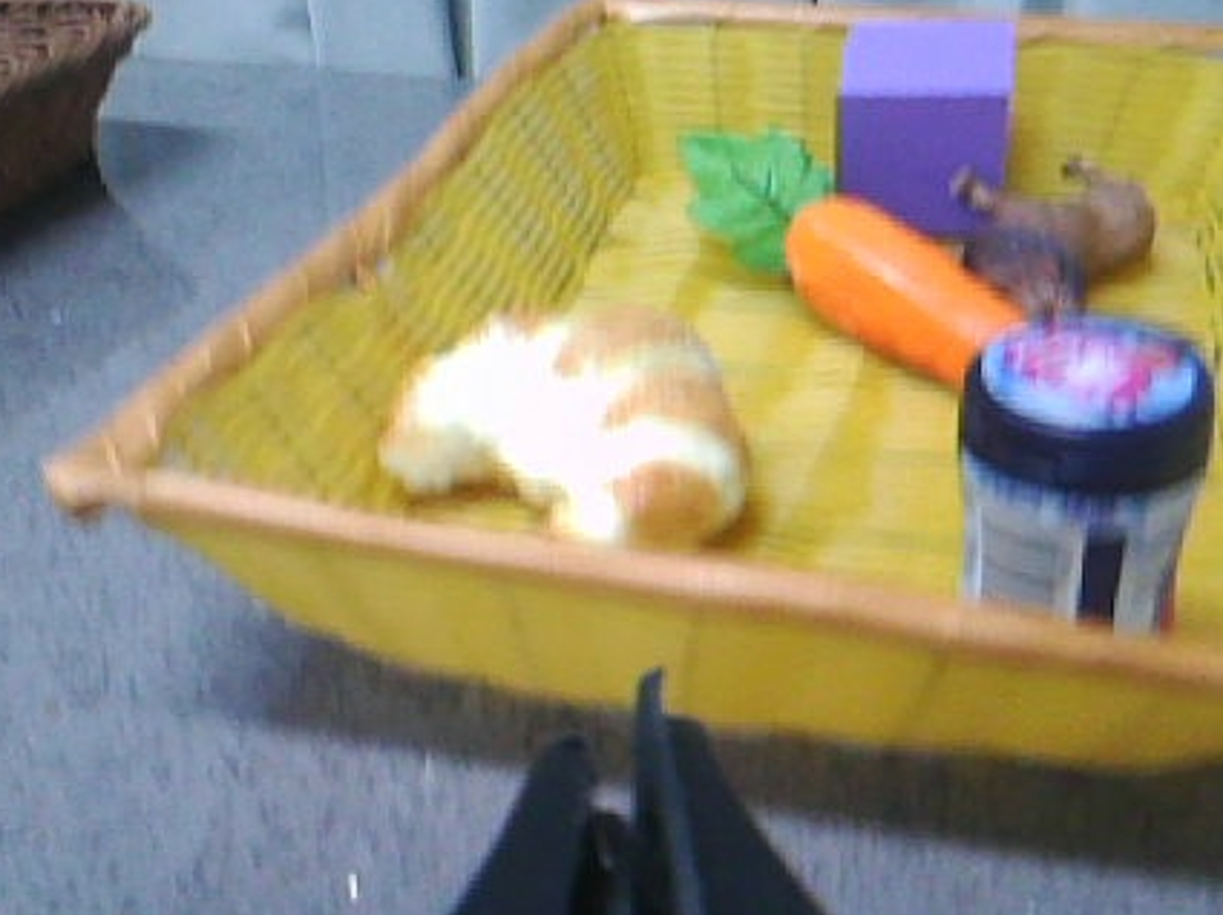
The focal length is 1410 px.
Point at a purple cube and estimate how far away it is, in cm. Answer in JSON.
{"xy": [925, 93], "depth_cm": 48.8}
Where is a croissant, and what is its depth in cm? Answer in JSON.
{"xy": [597, 412], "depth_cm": 34.9}
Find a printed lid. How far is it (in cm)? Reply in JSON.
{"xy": [1083, 404], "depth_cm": 27.0}
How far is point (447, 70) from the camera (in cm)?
78.7
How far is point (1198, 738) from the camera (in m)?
0.27
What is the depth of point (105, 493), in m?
0.28
